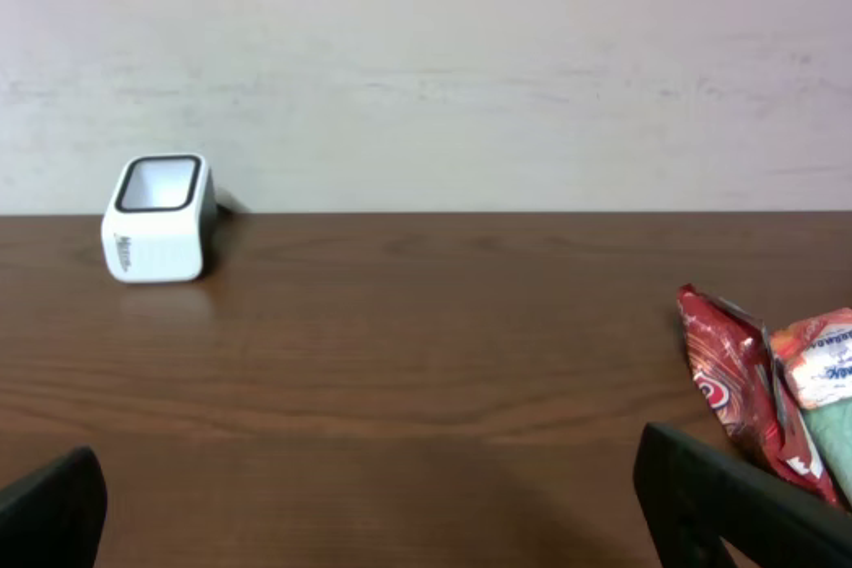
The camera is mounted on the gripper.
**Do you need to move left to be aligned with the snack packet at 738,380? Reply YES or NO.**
NO

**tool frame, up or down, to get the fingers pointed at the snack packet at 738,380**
Down

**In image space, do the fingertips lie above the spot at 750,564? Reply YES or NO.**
YES

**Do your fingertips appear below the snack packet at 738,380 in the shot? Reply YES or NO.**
YES

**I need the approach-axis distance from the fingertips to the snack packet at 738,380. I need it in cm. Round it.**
Approximately 21 cm

